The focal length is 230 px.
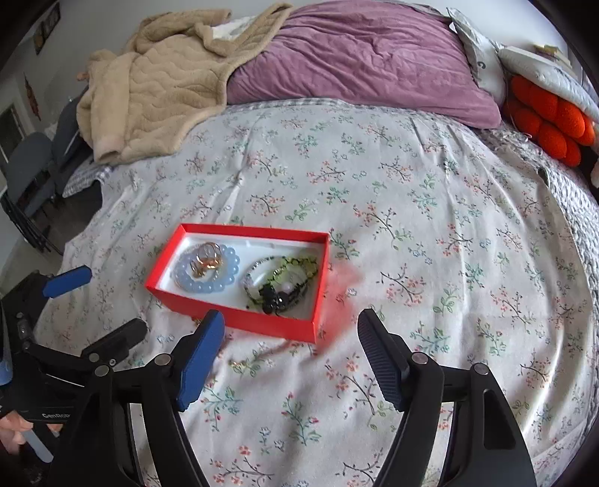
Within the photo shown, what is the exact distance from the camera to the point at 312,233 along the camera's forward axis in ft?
0.735

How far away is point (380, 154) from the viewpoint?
340mm

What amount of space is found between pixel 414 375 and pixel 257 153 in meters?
0.399

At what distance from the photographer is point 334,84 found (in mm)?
476

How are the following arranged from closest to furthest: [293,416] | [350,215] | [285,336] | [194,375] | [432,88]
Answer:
[194,375] → [293,416] → [285,336] → [350,215] → [432,88]

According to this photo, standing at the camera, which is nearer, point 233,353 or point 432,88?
point 233,353

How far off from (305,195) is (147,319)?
27.3 cm

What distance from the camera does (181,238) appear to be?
25.8cm

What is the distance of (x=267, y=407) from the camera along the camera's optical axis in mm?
179

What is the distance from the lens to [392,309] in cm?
21.1

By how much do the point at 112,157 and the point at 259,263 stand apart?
0.723 meters

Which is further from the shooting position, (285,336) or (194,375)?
(285,336)

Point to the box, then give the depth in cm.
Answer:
(239, 318), 19.9 cm

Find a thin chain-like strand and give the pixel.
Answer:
[236,364]

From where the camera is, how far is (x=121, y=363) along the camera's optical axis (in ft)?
0.666

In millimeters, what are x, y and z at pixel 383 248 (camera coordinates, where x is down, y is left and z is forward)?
(-6, -108, 258)

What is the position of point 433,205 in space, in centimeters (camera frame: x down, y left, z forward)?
(-6.8, -20.0, 27.9)

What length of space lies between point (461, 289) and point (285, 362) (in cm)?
20.8

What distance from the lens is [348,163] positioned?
348 millimetres
